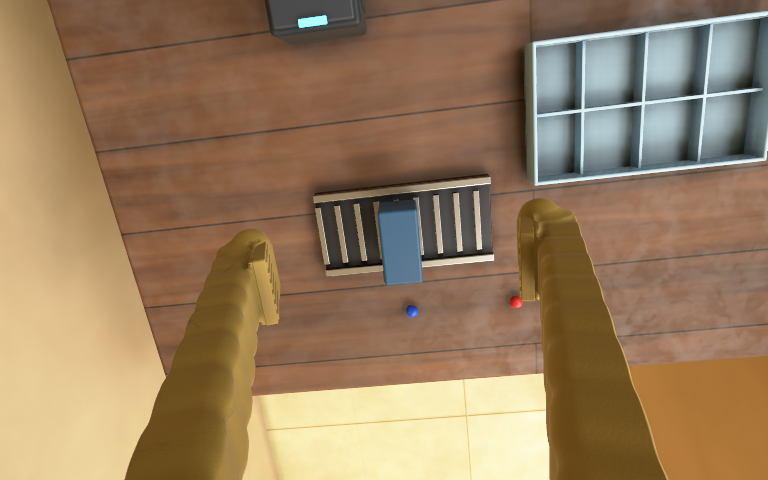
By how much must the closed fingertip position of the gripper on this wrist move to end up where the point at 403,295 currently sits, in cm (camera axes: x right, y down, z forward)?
(2.4, 7.7, 43.0)

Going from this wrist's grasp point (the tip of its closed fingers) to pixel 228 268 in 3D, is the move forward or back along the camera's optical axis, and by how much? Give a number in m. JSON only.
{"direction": "back", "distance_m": 0.036}

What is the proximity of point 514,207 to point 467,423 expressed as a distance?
1.386 m

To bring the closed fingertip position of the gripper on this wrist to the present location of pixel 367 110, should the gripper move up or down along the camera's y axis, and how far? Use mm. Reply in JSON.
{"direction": "up", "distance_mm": 176}

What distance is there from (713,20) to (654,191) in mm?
208

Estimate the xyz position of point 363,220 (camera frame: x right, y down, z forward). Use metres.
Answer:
(-0.029, -0.027, 0.619)

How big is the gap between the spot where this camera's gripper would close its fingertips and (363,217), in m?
0.387

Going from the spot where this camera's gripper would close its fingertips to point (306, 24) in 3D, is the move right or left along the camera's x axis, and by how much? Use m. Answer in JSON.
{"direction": "left", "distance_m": 0.086}

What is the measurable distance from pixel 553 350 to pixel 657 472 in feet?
0.129

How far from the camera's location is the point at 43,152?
33.09 inches

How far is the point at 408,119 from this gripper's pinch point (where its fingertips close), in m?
0.389

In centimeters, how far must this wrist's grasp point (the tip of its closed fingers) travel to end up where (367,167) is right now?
38.8

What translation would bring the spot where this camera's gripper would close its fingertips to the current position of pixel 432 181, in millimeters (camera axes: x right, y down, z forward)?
(59, -84, 361)

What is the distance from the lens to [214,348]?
129mm

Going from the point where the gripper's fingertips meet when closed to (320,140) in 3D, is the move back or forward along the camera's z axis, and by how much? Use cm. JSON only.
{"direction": "forward", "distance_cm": 36.4}

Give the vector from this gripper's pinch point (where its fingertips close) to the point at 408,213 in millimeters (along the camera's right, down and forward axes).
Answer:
(24, -39, 311)

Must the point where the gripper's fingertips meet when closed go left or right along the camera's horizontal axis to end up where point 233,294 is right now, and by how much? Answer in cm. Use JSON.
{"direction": "left", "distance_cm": 6.2}

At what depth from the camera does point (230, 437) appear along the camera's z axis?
0.108 m

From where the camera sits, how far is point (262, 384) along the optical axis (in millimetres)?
723

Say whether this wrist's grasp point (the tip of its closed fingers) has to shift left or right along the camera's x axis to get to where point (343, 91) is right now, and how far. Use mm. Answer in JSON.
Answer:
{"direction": "left", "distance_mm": 58}
